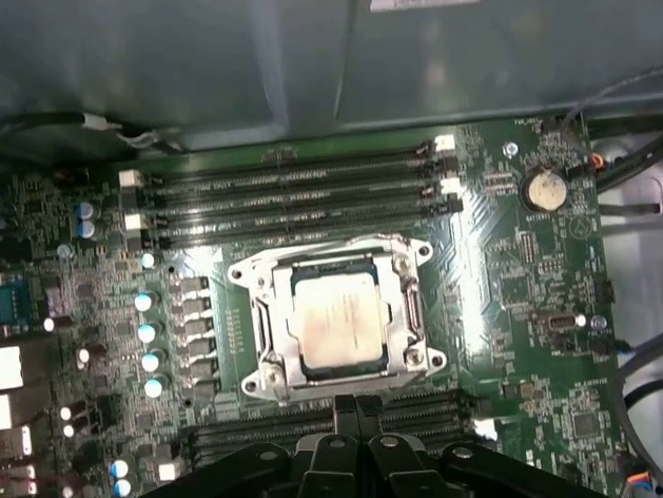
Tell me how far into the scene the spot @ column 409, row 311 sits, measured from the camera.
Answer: roughly 20.6 cm
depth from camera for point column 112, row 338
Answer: roughly 20.3 cm
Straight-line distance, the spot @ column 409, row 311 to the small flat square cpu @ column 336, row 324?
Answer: roughly 3.6 cm
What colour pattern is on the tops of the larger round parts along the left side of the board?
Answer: Part blue, part white or silver
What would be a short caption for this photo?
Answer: Robot gripper above a computer motherboard
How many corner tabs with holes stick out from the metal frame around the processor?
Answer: Four
